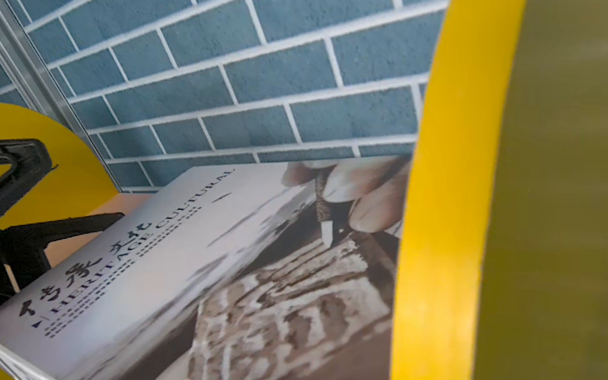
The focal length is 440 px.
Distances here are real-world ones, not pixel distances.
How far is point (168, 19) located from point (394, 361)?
17.39 inches

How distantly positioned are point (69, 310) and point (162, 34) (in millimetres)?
309

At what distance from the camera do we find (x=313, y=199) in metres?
0.225

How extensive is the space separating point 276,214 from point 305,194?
19 millimetres

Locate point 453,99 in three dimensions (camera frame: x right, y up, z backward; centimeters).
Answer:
(2.2, 1.2, -6.3)

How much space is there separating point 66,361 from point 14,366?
0.159 feet

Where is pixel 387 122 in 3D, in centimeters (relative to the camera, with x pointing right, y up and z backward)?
(7.0, 4.9, -36.5)

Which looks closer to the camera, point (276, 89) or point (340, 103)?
point (340, 103)

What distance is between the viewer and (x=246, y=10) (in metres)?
0.388

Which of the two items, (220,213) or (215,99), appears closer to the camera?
(220,213)

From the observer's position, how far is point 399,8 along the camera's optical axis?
1.035 ft

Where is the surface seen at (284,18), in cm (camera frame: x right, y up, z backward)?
(-1.2, 12.2, -37.1)

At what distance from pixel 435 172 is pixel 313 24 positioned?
1.048 feet

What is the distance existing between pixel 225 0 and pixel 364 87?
13.5 cm

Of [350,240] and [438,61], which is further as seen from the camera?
[350,240]

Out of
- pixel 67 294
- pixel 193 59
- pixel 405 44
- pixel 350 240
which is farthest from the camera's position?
pixel 193 59

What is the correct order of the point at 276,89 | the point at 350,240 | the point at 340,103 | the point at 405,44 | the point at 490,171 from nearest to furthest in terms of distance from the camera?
the point at 490,171 → the point at 350,240 → the point at 405,44 → the point at 340,103 → the point at 276,89

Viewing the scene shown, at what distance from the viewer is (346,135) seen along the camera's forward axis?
0.396 m

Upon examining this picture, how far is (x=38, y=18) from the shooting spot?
0.572 m

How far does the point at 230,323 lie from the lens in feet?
0.525

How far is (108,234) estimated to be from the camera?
286 millimetres

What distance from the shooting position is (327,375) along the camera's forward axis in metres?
0.120

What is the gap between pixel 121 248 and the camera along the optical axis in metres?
0.263
